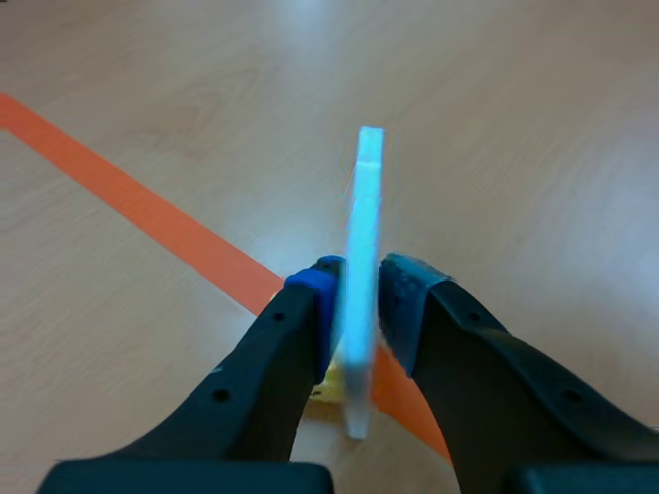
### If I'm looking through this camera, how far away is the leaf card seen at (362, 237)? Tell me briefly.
9.7 centimetres, roughly.

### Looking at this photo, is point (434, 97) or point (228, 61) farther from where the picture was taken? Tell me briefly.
Point (228, 61).

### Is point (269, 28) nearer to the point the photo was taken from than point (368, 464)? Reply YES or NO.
NO

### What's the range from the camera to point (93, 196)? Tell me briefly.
Its depth is about 21.2 centimetres.

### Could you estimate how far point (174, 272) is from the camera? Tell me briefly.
The depth is 18.0 centimetres.

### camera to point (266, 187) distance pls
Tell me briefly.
20.9 centimetres, roughly.

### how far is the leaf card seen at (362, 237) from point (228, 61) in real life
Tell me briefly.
I get 24.8 centimetres.

